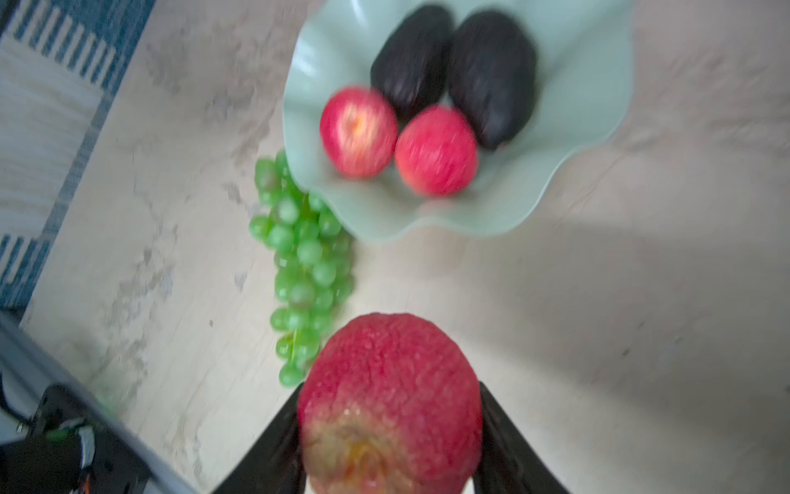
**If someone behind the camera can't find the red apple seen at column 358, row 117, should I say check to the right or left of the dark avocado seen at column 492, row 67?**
left

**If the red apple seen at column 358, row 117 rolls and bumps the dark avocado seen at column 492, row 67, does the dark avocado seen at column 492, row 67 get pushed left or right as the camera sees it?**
right

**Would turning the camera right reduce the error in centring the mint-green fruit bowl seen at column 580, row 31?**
yes

